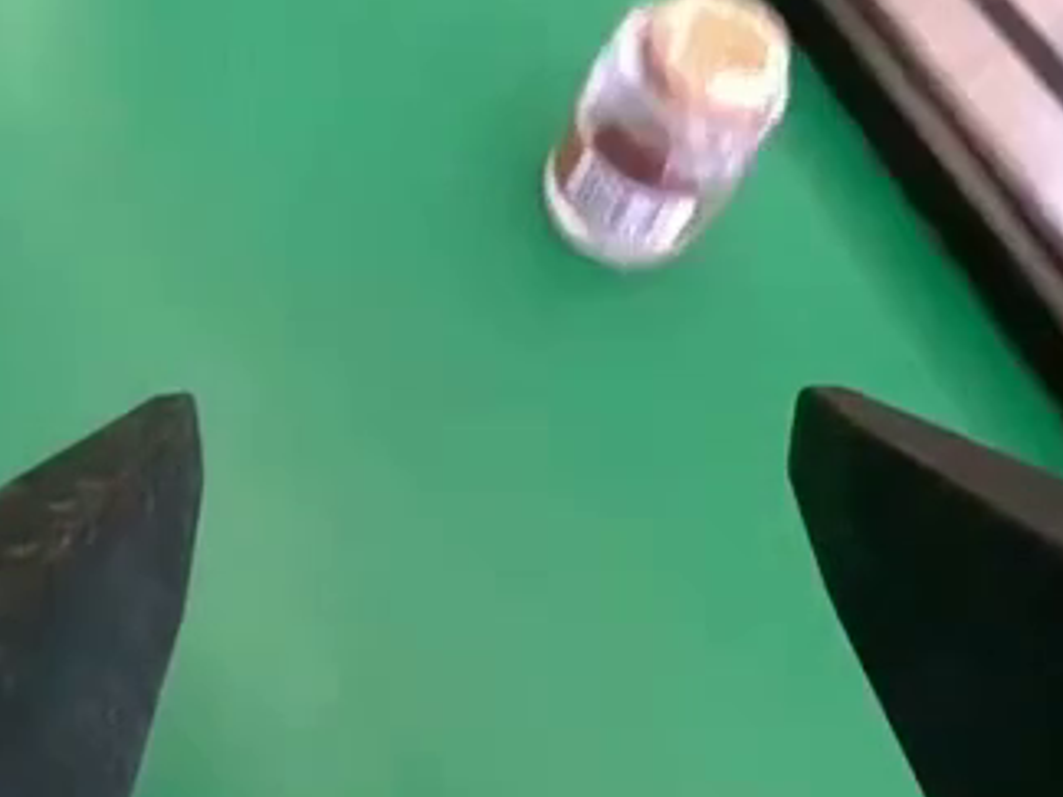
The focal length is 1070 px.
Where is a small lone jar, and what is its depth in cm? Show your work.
Pixel: (661, 122)
Edges: (588, 73), (743, 172)
Size in pixels = √((743 − 588)² + (172 − 73)²) = 184 px
True size ≈ 3.9 cm
Distance = focal length × true size ÷ size in pixels = 1070 × 3.9 ÷ 184 = 22.7 cm
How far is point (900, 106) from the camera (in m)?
0.279
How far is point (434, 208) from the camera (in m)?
0.258
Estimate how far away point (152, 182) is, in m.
0.250
